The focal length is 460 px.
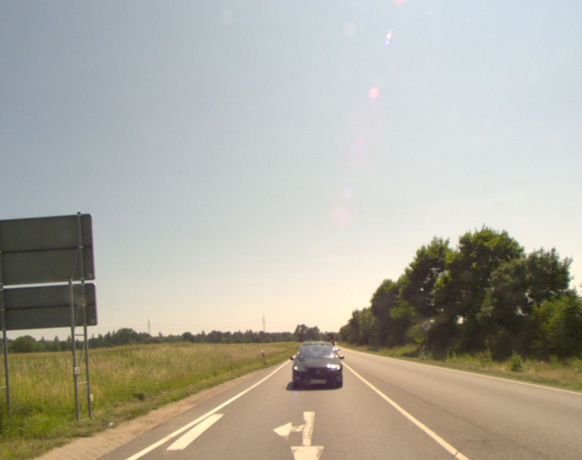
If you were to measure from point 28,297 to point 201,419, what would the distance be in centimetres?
449

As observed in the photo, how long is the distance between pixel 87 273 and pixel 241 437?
197 inches

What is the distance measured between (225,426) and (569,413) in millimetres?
7067

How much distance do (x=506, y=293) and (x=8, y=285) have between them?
1052 inches

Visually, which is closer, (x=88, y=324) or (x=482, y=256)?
(x=88, y=324)

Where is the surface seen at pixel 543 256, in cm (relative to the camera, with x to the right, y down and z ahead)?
(1536, 158, 2798)

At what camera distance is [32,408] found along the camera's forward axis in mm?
10623

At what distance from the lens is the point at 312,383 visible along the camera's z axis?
13819 mm

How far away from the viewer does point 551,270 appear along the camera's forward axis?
2725 cm

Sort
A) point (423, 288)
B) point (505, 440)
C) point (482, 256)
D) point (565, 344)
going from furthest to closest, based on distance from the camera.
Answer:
point (423, 288) > point (482, 256) > point (565, 344) > point (505, 440)

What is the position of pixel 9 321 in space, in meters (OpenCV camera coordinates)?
(-5.98, 1.98, 9.99)

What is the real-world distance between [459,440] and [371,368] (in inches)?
723

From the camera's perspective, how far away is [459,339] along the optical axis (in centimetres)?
3828

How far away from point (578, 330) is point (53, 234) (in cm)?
2181

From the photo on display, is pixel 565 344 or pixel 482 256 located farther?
pixel 482 256

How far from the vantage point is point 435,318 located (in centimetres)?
4147

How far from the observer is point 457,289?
35.2 m

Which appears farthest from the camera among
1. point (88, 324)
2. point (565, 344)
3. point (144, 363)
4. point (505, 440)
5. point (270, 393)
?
point (144, 363)

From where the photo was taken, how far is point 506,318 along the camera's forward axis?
90.9 ft

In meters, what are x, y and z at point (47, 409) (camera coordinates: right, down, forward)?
(-5.79, 4.23, 10.63)

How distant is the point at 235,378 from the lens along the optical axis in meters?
21.2

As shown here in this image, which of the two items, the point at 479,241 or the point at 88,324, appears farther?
the point at 479,241

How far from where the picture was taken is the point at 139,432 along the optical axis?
8869mm
